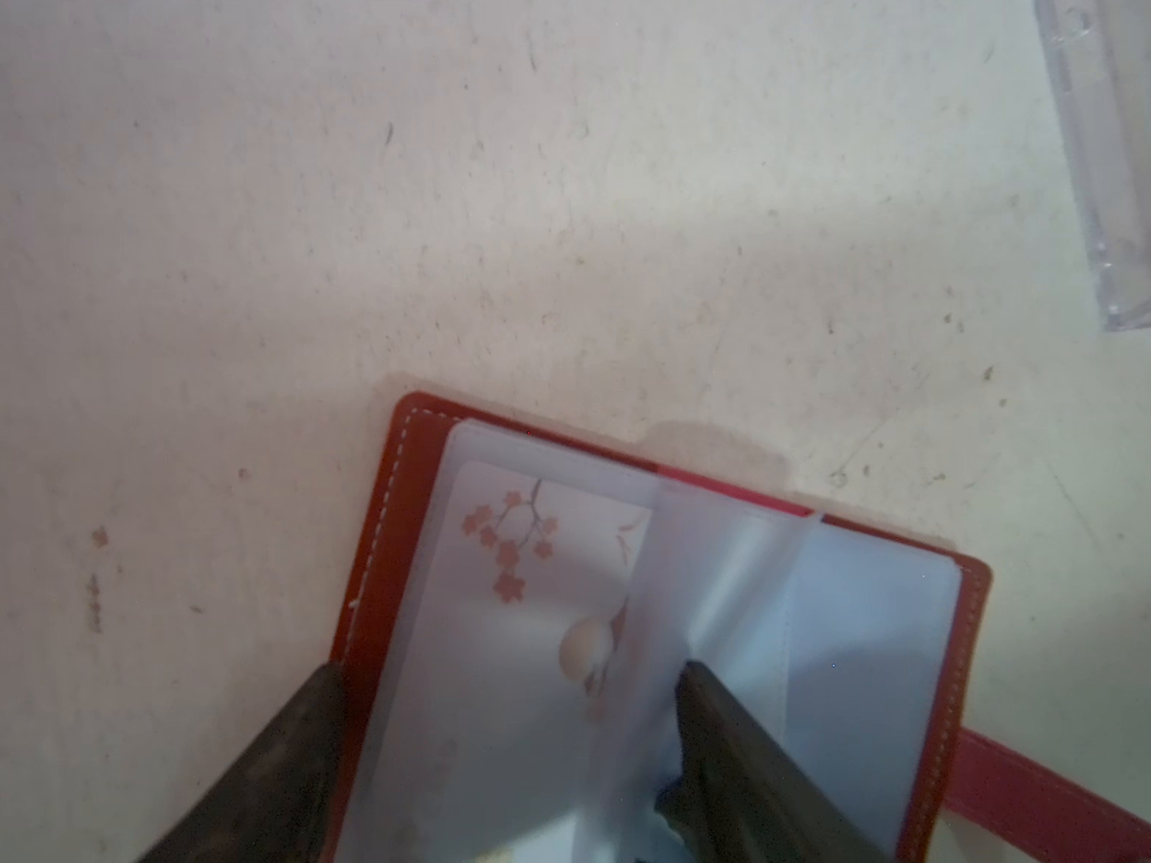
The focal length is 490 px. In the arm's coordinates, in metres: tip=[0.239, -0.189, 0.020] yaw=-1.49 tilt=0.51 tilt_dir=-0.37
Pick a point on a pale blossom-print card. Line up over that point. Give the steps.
Pale blossom-print card: at (493, 698)
Where the gripper would land: (503, 691)
Gap right in the picture ≈ -0.002 m
Gap up in the picture ≈ -0.002 m
Picture right, in the arm's axes = (cos(yaw), sin(yaw)) = (cos(-1.49), sin(-1.49)) = (0.081, -0.997)
Picture up, in the arm's axes = (-sin(yaw), cos(yaw)) = (0.997, 0.081)
Move = gap right × picture right + gap up × picture up = -0.002 × (0.081, -0.997) + (-0.002) × (0.997, 0.081) = (-0.002, 0.002) m
New position = tip + move = (0.239, -0.189) + (-0.002, 0.002) = (0.237, -0.187) m
Length of the move = √((-0.002)² + 0.002²) = 0.003 m
Lined up to begin with (within 0.02 m)? 0.003 < 0.02, so yes
